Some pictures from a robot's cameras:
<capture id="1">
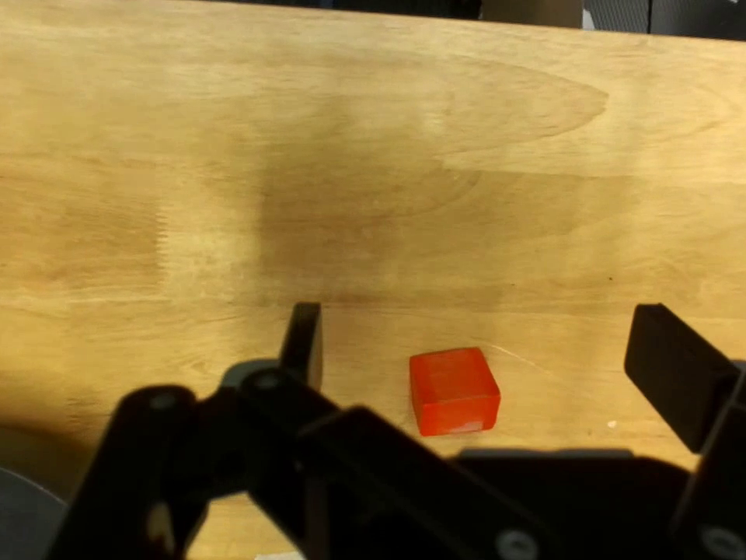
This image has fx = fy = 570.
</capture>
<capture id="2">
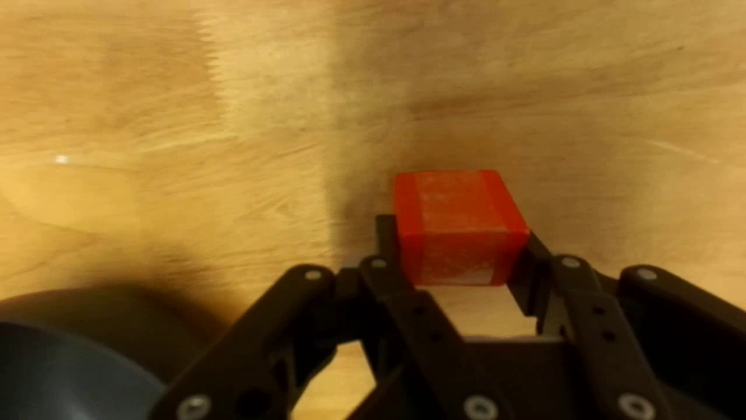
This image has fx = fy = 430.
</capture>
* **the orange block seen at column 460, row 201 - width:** 4 cm
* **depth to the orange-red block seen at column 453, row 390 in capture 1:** 28 cm
